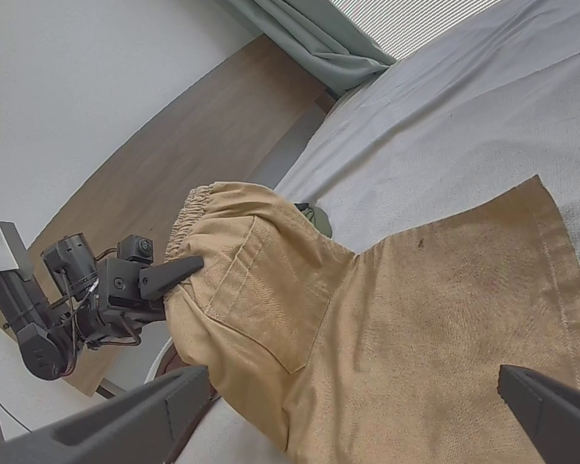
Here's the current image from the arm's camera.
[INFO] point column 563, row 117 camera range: 236 mm
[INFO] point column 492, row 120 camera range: 340 mm
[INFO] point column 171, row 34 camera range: 1124 mm
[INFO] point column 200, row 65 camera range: 1159 mm
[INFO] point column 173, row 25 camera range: 1132 mm
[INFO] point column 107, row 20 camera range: 1013 mm
